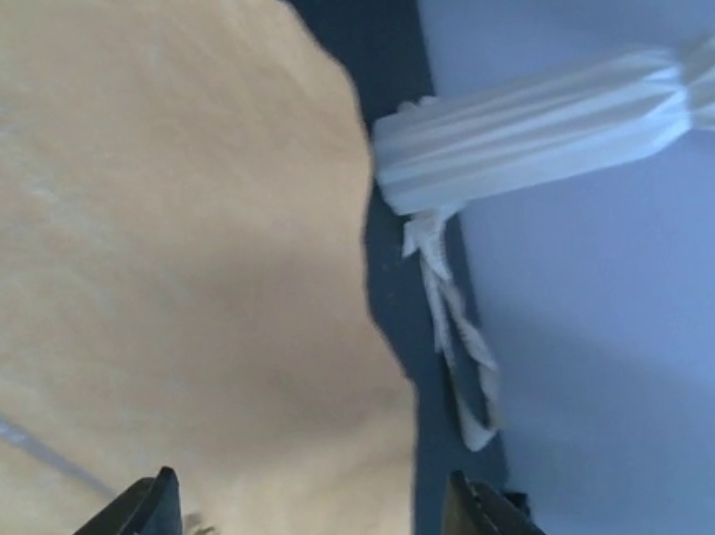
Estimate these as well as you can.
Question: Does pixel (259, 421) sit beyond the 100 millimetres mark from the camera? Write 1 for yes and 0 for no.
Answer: 1

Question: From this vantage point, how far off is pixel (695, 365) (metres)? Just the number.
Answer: 0.706

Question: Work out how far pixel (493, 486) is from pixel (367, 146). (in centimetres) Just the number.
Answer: 38.6

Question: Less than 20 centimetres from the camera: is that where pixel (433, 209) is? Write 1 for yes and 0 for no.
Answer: 0

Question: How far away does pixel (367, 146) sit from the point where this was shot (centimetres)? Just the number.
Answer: 47.5

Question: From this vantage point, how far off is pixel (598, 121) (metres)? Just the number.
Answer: 0.449

